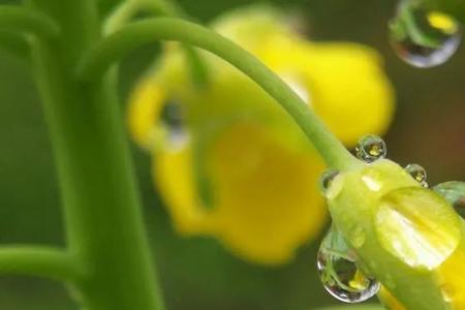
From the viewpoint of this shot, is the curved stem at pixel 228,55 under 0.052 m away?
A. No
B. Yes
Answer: A. No
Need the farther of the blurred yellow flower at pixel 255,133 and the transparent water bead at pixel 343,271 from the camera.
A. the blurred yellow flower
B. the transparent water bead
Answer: A. the blurred yellow flower
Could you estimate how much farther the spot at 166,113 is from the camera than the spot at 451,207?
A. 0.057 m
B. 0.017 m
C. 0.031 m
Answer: C. 0.031 m
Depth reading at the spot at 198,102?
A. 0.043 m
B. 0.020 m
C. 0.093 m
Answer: C. 0.093 m
